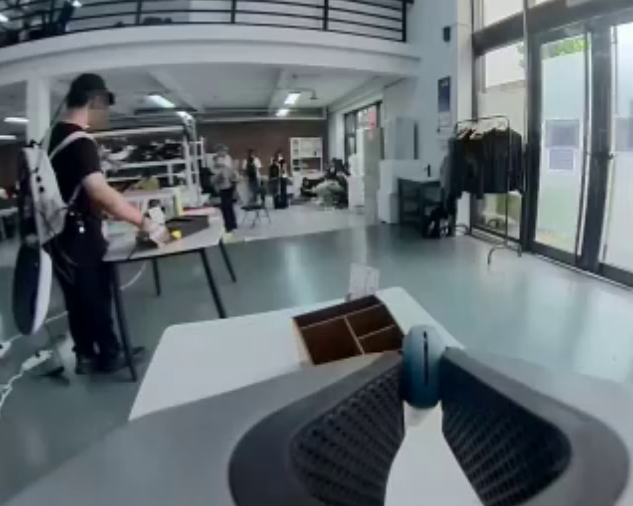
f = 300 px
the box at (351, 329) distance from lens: 0.60 m
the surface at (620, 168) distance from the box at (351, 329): 2.72 m
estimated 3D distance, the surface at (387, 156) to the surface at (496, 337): 3.54 m
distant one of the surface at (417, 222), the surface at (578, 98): the surface at (417, 222)
